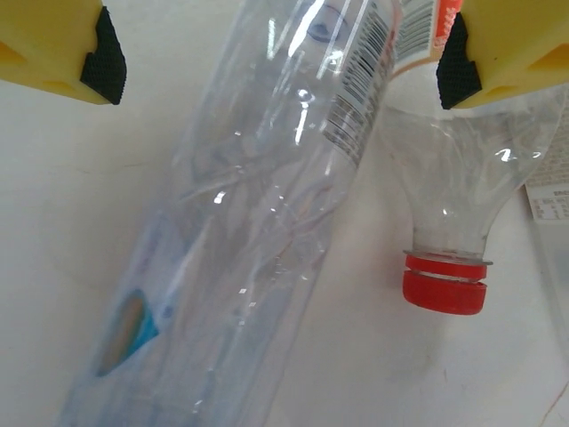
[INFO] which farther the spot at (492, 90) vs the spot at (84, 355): spot at (84, 355)
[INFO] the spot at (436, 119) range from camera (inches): 5.1
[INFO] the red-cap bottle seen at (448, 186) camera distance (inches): 5.3
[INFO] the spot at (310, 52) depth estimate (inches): 3.8
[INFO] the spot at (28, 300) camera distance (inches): 4.6
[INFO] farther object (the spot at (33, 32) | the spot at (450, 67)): spot at (450, 67)
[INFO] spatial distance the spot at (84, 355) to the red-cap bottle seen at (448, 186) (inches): 5.8
